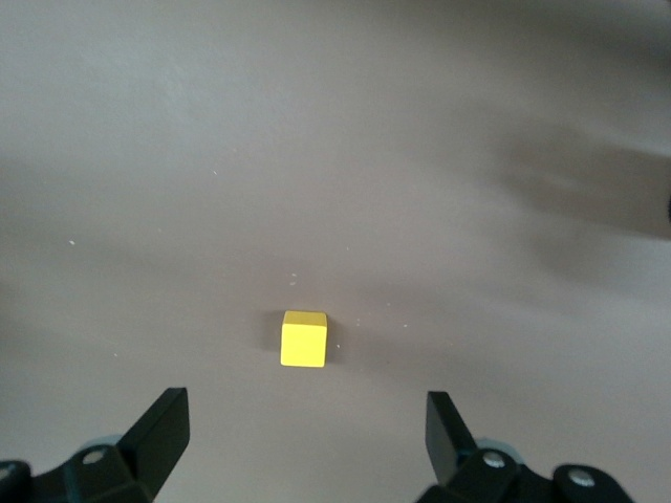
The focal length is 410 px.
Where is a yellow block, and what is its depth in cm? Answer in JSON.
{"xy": [305, 337], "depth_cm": 45.7}
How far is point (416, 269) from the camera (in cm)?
49.5
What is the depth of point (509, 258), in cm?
49.5
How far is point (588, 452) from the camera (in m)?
0.543
